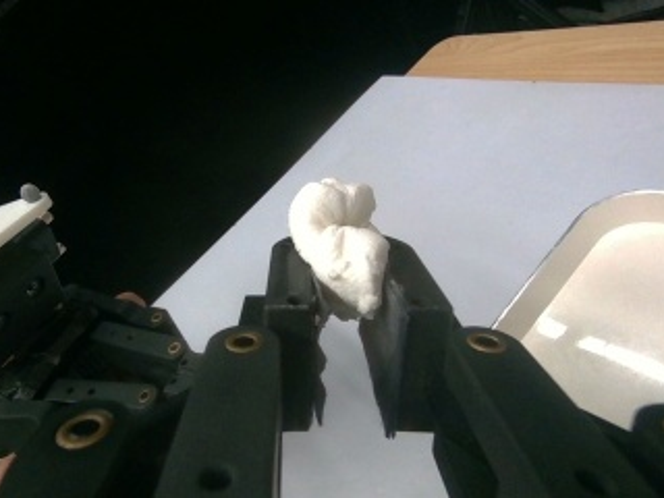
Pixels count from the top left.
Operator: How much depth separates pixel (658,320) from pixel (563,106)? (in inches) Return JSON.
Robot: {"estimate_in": 5.1}
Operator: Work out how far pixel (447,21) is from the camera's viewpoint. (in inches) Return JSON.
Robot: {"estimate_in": 47.7}
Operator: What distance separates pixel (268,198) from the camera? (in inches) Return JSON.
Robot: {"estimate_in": 19.7}
